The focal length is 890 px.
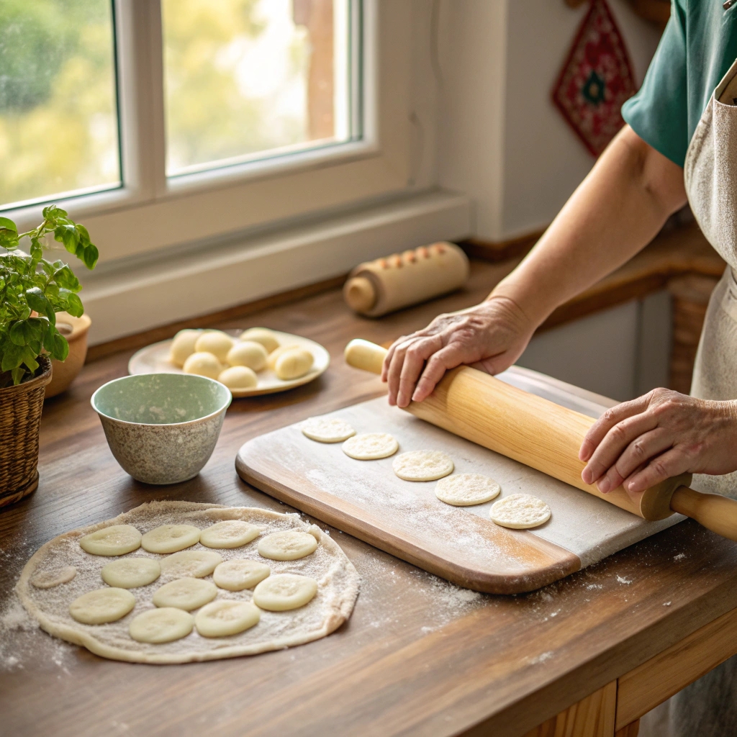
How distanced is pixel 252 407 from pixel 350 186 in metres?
0.73

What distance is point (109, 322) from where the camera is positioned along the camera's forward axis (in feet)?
4.75

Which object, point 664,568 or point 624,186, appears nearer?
point 664,568

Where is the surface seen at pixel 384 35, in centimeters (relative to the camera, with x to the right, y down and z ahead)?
(3, -67, 180)

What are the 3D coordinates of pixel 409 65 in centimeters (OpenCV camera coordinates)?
(9, -64, 187)

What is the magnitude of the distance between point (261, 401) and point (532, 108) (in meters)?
1.01

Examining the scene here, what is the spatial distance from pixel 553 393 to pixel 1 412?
711 millimetres

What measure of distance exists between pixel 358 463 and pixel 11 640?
0.42m

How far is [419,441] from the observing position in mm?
1105

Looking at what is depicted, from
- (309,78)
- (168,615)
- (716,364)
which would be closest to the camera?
(168,615)

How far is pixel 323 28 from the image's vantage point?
5.74 ft

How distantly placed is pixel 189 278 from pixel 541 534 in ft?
2.81

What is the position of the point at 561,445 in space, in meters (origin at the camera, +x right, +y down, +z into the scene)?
(0.21, 0.08, 0.97)

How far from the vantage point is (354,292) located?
5.23 ft

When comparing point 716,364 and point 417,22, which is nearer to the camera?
point 716,364

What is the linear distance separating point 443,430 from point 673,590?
0.37 meters

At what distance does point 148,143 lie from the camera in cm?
150

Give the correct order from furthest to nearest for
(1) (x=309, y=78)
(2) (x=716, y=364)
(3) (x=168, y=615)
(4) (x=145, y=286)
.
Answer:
(1) (x=309, y=78)
(4) (x=145, y=286)
(2) (x=716, y=364)
(3) (x=168, y=615)

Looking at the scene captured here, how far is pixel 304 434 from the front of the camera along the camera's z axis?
43.9 inches

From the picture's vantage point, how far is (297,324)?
5.21ft

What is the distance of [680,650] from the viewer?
2.77ft

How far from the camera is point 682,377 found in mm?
2037

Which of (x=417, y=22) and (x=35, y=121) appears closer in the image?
(x=35, y=121)
